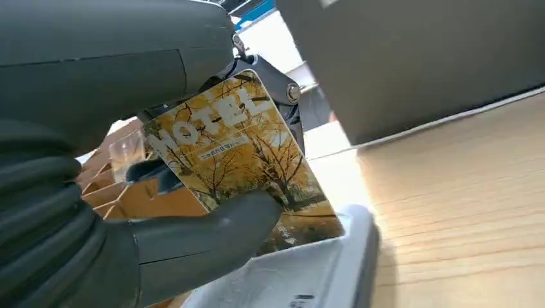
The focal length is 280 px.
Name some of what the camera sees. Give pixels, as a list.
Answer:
- sensor (289,282)

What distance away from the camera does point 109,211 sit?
182mm

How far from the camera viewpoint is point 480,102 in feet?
0.819

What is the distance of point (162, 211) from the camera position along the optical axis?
21.3cm
